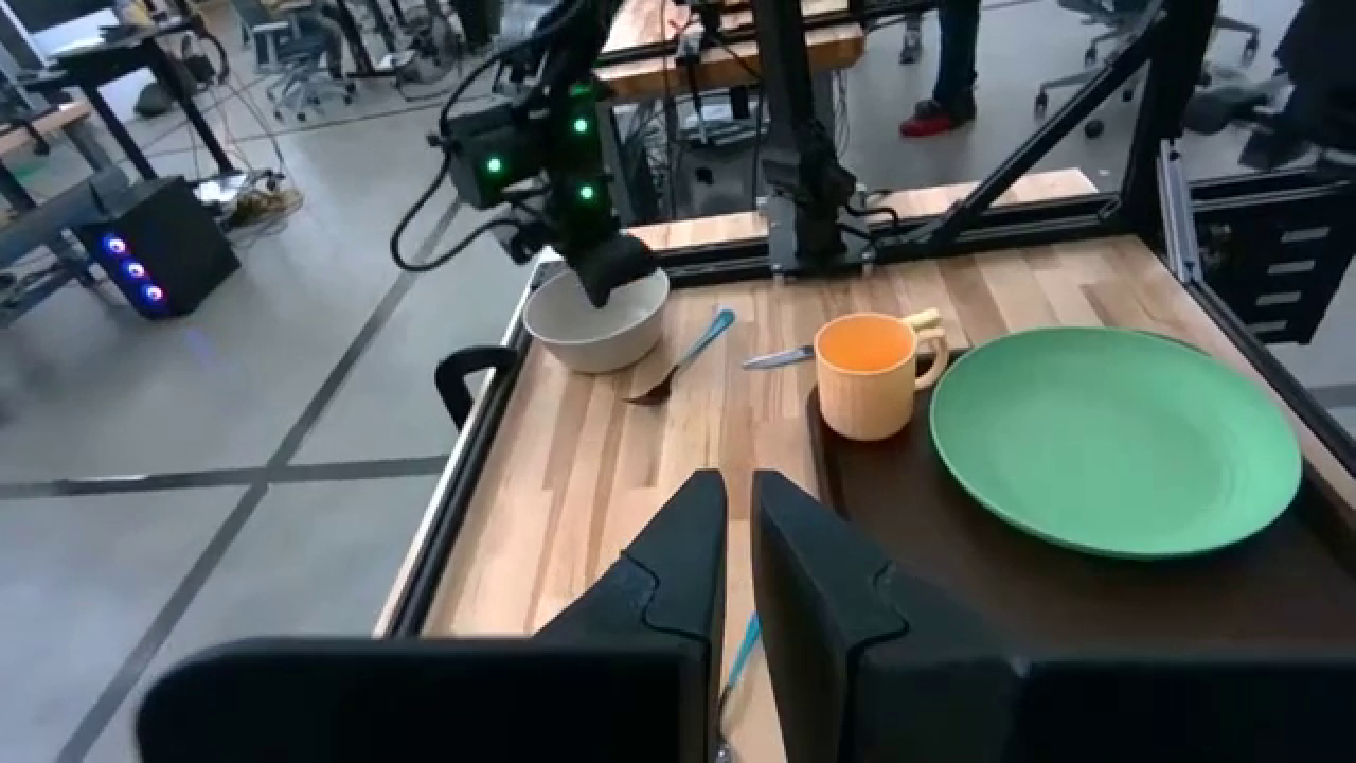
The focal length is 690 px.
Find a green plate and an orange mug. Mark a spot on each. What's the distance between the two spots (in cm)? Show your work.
Green plate: pixel (1109, 437), depth: about 57.7 cm
Orange mug: pixel (869, 342), depth: about 63.2 cm
Difference in the image plane: about 20.7 cm
Depth difference = 63.2 - 57.7 = 5.5 cm
Total distance = sqrt(difference in the image plane^2 + depth difference^2) = sqrt(20.7^2 + 5.5^2) = 21.4 cm
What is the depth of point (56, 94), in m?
3.166
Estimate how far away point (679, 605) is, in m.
0.065
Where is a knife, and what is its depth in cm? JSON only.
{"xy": [784, 359], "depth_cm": 74.5}
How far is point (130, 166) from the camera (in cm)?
366.9
